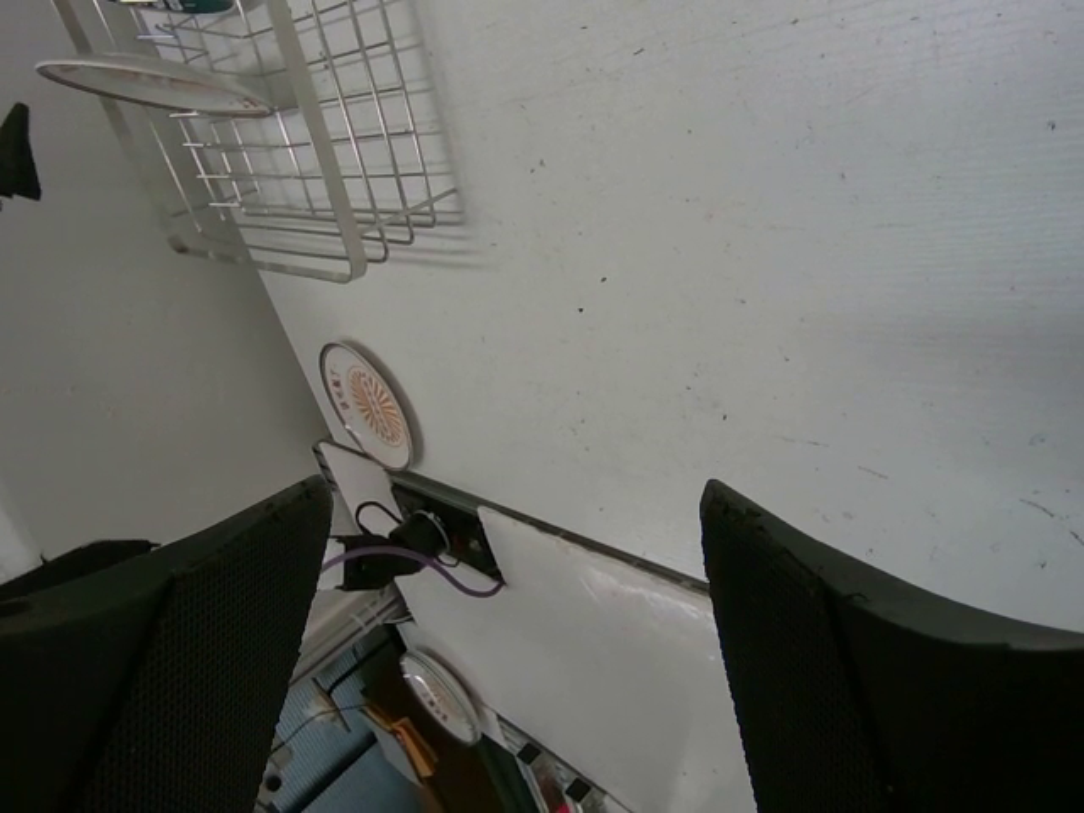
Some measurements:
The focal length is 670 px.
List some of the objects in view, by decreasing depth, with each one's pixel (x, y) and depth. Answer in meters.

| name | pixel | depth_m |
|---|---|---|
| white plate | [441, 693] | 1.170 |
| white plate | [361, 398] | 0.836 |
| white wire dish rack | [348, 170] | 0.610 |
| white plate | [143, 80] | 0.572 |

